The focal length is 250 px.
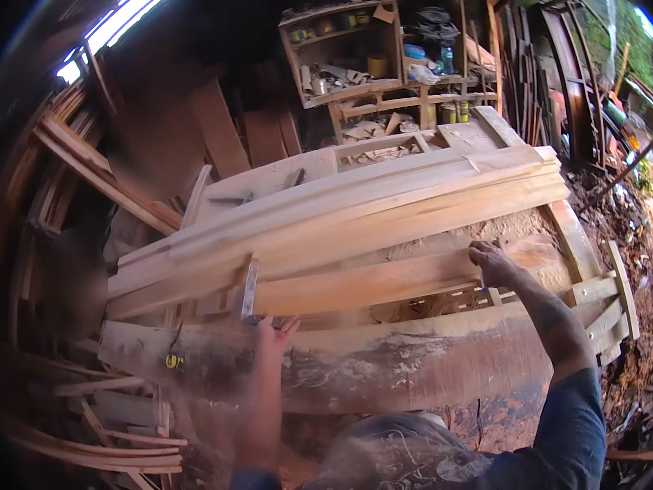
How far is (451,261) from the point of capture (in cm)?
56.6

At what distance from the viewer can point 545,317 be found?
0.312 m

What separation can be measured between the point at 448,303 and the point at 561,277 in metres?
0.462

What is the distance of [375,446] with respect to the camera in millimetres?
270

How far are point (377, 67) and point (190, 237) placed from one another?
5.081 feet

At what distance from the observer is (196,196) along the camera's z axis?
1.157 m

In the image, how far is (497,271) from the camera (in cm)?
43.0

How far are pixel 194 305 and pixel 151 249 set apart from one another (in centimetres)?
28.9

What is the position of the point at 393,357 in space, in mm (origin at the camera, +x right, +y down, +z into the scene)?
(157, 266, 537)

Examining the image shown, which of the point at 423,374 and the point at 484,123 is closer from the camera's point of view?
the point at 423,374

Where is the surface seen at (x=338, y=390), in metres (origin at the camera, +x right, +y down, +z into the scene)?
(0.024, 0.345, 0.525)

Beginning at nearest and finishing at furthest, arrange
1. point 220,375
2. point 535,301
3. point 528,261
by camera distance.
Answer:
point 535,301, point 528,261, point 220,375

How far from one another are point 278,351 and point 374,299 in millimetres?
294

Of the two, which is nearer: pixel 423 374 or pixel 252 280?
pixel 423 374

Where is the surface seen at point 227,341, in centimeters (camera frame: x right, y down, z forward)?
(-29.1, 27.8, 65.1)

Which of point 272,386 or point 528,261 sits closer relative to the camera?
point 272,386

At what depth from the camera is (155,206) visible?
1.996 m

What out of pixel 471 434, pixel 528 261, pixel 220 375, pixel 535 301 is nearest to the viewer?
pixel 535 301

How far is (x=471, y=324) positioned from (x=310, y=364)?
0.421 meters

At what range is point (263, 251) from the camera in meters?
0.732

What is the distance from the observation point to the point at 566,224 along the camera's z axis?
0.566 metres

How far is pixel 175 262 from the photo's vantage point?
780 millimetres

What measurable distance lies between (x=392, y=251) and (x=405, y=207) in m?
0.142
